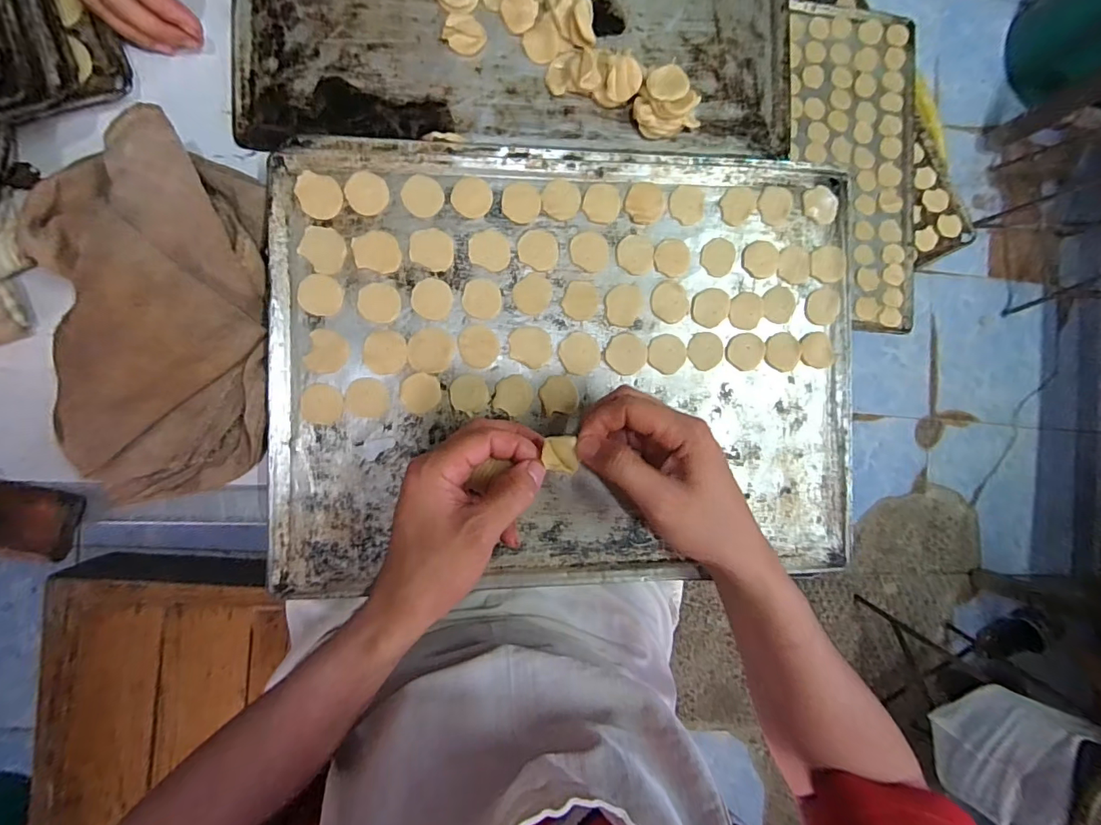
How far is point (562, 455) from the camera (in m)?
0.314
